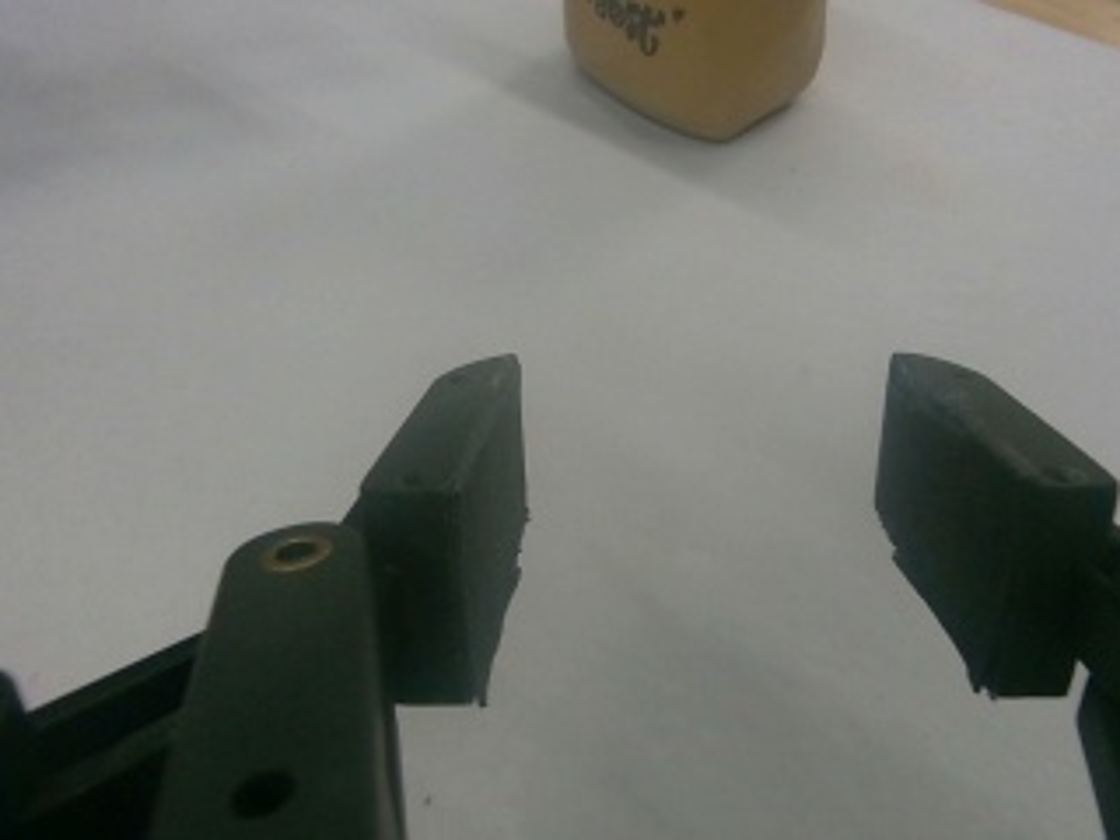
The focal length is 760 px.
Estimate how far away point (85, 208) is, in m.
0.205
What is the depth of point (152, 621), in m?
0.139
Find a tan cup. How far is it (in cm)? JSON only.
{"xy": [705, 61], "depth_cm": 22.0}
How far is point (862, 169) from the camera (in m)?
0.241
